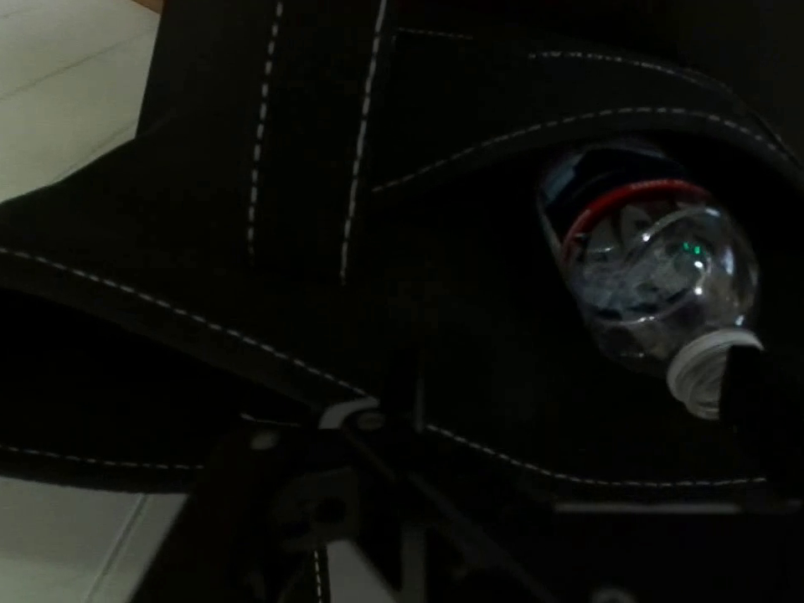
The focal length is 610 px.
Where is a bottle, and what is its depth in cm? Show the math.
Position in the image: (650, 244)
Edges: (581, 313), (745, 237)
Size in pixels = √((745 - 581)² + (313 - 237)²) = 181 px
Real size ≈ 5.5 cm
Distance = focal length × real size / size in pixels = 610 × 5.5 / 181 = 18.5 cm
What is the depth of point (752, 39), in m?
0.380
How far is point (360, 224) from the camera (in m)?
0.166
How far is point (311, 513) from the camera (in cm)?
11.3
